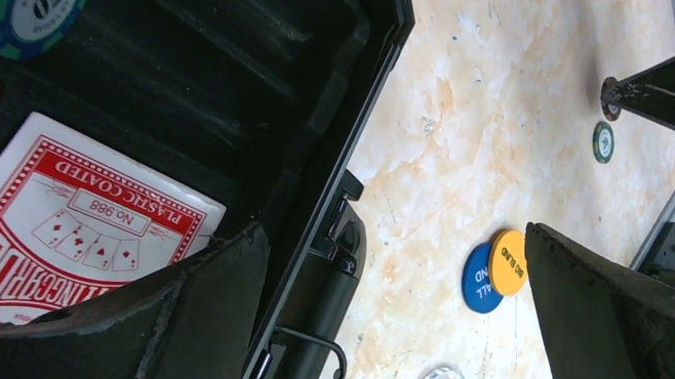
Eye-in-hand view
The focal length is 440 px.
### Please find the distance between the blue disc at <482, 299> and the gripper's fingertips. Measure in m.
0.178

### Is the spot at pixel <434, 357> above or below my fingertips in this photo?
below

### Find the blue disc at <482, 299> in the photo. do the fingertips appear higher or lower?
higher

